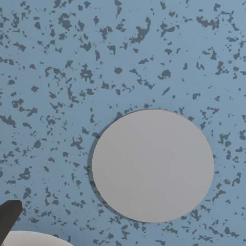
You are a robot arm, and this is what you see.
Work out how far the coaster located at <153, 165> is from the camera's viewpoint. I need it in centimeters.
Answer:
27.2
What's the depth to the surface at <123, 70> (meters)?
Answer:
0.258
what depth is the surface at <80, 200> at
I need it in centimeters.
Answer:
29.1
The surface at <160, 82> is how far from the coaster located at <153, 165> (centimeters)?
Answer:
6.4
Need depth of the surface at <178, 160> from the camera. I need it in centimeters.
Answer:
26.9
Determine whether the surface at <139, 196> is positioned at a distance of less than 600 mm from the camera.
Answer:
Yes
